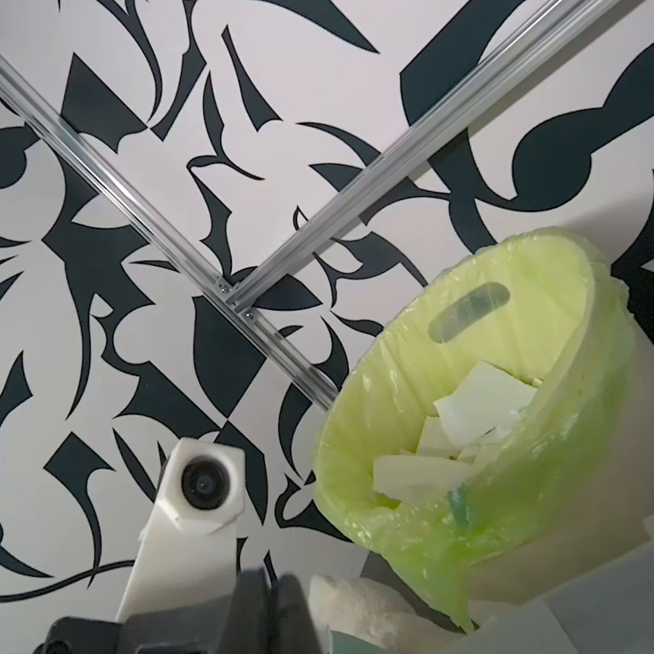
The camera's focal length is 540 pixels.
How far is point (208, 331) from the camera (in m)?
0.88
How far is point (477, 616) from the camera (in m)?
0.31
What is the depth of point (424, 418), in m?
0.54
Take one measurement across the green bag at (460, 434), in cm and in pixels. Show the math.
True span ≈ 22.8 cm
Edge pixels: (371, 549), (600, 257)
Span in the image = √((600 − 371)² + (549 − 257)²) = 371 px
